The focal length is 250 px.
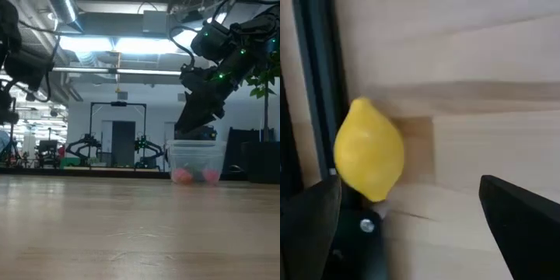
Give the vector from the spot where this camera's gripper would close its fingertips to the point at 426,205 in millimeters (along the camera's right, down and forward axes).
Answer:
(11, 26, 70)

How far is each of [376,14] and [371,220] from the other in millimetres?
137

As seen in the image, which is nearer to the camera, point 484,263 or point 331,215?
point 331,215

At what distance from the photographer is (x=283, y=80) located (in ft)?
0.59

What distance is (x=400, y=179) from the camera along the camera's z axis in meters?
0.18

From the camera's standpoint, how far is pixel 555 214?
0.08 m

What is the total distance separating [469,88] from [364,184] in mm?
86

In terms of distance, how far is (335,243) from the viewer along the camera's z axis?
17.9cm

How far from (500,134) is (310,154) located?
0.14 metres

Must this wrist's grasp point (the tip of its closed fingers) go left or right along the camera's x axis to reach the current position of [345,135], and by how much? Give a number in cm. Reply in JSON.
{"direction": "left", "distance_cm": 4.0}

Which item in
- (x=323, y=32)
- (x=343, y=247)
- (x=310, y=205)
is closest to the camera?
(x=310, y=205)

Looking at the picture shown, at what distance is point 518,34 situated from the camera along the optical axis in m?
0.15

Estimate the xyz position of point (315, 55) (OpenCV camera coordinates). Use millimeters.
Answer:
(-69, -56, 158)

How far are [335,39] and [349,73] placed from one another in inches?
0.95

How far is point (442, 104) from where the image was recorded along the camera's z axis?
16.2 centimetres

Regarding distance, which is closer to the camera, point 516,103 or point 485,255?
point 516,103

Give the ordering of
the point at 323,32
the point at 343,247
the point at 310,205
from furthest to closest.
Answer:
the point at 343,247 > the point at 323,32 > the point at 310,205

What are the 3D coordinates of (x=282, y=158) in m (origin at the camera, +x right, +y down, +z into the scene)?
(-0.110, 0.015, 0.186)

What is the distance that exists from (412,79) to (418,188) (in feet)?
0.24

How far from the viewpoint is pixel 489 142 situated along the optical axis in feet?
0.53

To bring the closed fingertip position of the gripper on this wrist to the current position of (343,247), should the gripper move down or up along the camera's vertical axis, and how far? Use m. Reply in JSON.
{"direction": "down", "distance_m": 0.059}

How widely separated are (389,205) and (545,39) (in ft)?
0.46

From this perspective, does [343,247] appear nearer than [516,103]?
No

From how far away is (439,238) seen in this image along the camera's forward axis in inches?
7.24

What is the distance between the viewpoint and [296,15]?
15.2 cm

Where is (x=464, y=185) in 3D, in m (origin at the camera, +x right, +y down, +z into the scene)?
(0.028, 0.030, 0.171)

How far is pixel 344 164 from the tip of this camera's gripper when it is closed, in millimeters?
60
